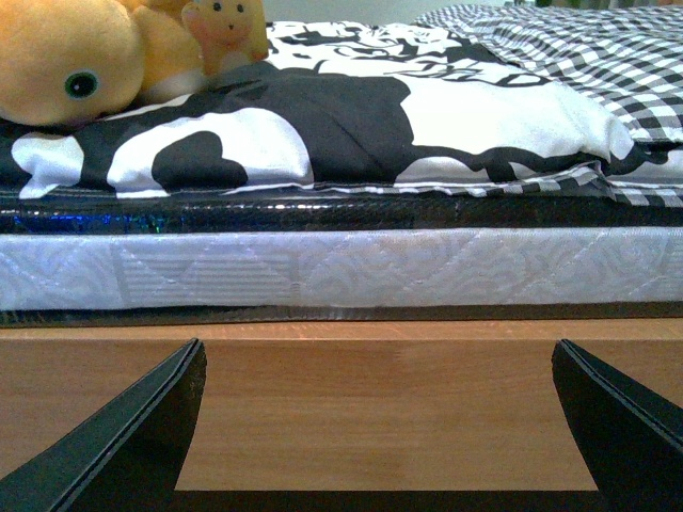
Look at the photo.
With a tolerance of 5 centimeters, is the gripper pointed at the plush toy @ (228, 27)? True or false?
False

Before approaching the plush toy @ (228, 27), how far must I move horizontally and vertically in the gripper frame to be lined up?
9.1 centimeters to the left, 6.3 centimeters up

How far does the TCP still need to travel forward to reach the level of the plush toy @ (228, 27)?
27.5 centimeters

